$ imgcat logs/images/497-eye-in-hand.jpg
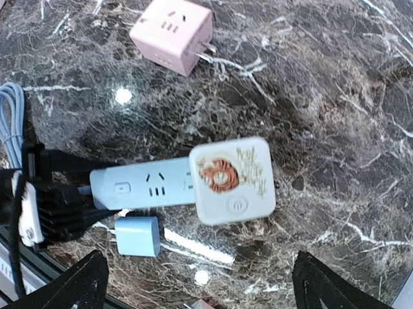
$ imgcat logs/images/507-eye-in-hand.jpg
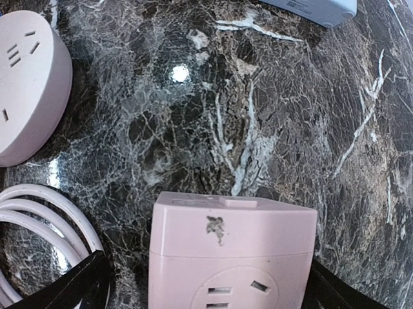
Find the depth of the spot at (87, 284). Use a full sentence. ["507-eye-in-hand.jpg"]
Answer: The range from the camera to the spot at (87, 284) is 0.071 m.
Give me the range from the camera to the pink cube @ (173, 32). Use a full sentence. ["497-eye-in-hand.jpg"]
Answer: The pink cube @ (173, 32) has a depth from the camera of 0.178 m.
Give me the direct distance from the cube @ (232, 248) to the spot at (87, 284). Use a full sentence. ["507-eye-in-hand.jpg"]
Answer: In the real scene, the cube @ (232, 248) and the spot at (87, 284) are separated by 0.061 m, point to point.
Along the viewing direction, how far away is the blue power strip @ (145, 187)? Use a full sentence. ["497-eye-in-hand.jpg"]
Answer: Measured from the camera, the blue power strip @ (145, 187) is 0.209 m away.
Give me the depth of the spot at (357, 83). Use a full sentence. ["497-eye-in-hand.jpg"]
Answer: Seen from the camera, the spot at (357, 83) lies at a depth of 0.224 m.
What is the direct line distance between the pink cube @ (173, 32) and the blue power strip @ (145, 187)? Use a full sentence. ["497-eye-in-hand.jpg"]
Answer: In the real scene, the pink cube @ (173, 32) and the blue power strip @ (145, 187) are separated by 0.148 m, point to point.
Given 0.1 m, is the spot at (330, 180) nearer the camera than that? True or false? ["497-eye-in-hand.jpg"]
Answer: false
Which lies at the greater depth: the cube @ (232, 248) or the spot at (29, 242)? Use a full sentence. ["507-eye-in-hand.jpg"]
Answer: Of the pair the cube @ (232, 248) and the spot at (29, 242), the one farther out is the spot at (29, 242).
